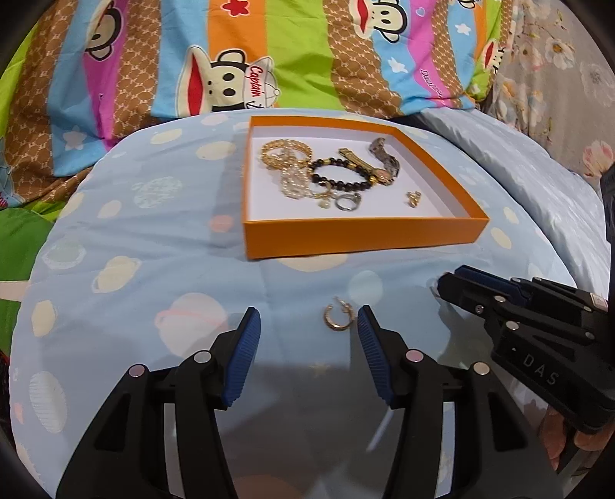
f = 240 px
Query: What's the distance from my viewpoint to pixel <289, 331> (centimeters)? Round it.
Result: 12 centimeters
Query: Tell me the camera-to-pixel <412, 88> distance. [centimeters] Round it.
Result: 46 centimeters
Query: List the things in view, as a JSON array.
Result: ["orange-rimmed box", "black bead bracelet", "gold-coloured jewelry", "wristwatch", "small ring-like piece", "patterned light blue cloth", "colourful sock monkey fabric", "floral fabric", "black gripper fingers", "another black gripper", "part of a hand"]
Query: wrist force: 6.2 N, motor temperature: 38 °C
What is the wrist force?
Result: 6.2 N
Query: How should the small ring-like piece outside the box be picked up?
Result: Gently, with a light pinch
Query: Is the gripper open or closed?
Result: It's open
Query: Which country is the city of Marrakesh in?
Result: Marrakesh is in Morocco.
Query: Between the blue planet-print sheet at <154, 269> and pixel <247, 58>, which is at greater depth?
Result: Pixel <247, 58>
